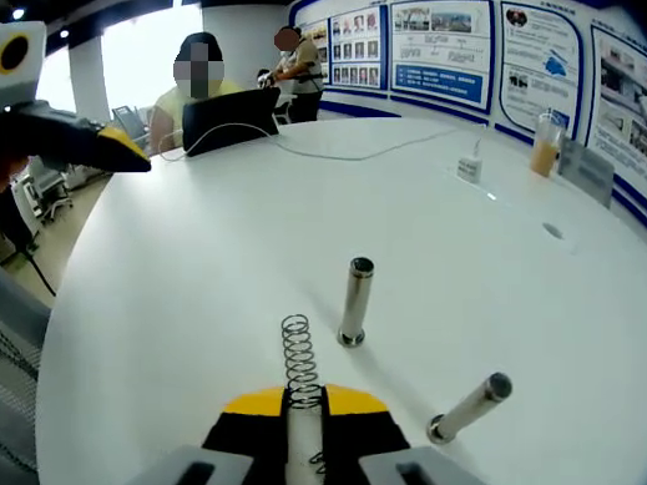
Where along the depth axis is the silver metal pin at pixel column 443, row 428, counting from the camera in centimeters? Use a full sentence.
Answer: The silver metal pin at pixel column 443, row 428 has a depth from the camera of 9.4 cm.
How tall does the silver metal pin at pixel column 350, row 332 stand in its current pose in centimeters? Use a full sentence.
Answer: The silver metal pin at pixel column 350, row 332 stands 5.7 cm high.
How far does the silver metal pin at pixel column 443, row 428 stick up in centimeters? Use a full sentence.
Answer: In this pose, the height of the silver metal pin at pixel column 443, row 428 is 5.8 cm.
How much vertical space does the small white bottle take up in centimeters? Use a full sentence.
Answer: As it sits, the small white bottle is 4.1 cm tall.
